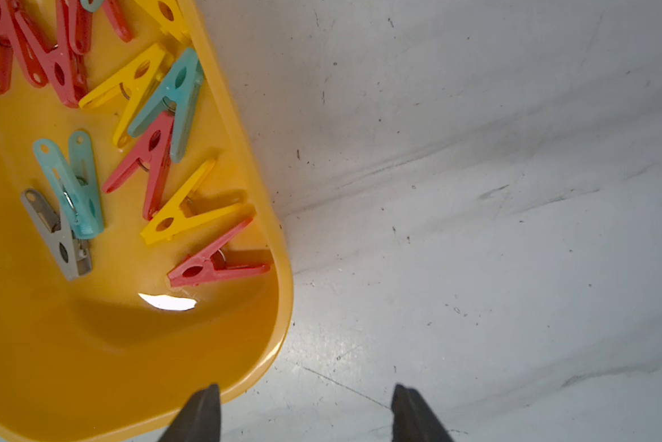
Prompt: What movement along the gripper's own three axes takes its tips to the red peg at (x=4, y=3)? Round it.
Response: Left by 0.17 metres, up by 0.08 metres, forward by 0.16 metres

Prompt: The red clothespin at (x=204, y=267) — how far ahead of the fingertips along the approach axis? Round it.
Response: Approx. 0.11 metres

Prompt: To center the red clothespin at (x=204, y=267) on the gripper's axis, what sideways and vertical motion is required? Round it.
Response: Left by 0.06 metres, down by 0.04 metres

